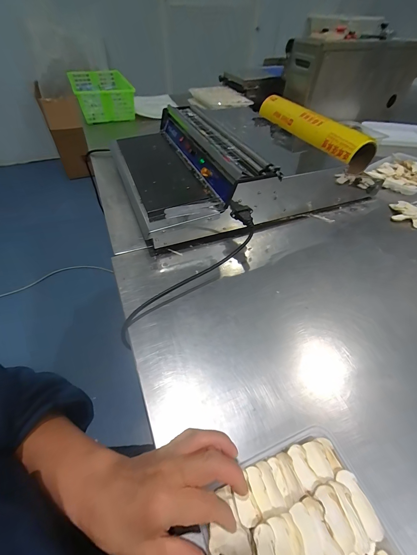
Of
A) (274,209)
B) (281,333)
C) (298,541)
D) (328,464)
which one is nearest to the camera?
(298,541)

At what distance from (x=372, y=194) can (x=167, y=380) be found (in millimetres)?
669

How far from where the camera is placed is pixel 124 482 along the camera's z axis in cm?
21.0

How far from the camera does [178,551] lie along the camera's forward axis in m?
0.20

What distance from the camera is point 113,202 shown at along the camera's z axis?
601 millimetres

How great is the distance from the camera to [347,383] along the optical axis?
334 millimetres

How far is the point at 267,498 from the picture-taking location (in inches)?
9.36

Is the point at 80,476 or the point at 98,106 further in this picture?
the point at 98,106

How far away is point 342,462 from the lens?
253mm

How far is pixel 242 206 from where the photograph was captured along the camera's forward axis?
0.49 meters

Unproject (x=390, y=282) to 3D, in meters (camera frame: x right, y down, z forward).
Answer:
(0.333, 0.009, 0.451)

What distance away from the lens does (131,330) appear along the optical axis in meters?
0.38

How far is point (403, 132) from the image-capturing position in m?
0.94

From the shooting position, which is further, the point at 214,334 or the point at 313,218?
the point at 313,218

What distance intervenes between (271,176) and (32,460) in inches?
20.69

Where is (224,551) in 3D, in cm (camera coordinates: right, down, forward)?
(1.4, 23.9, 21.4)

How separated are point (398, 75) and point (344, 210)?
0.82 meters

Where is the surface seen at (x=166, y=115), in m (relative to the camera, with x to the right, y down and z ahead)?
(-0.127, -0.485, 0.738)

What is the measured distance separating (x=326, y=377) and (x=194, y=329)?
196 millimetres

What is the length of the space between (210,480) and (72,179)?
2.35 meters

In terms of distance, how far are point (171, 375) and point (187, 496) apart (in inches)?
5.75

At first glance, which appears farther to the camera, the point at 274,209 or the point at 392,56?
the point at 392,56

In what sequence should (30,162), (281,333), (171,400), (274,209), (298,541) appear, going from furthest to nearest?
(30,162)
(274,209)
(281,333)
(171,400)
(298,541)
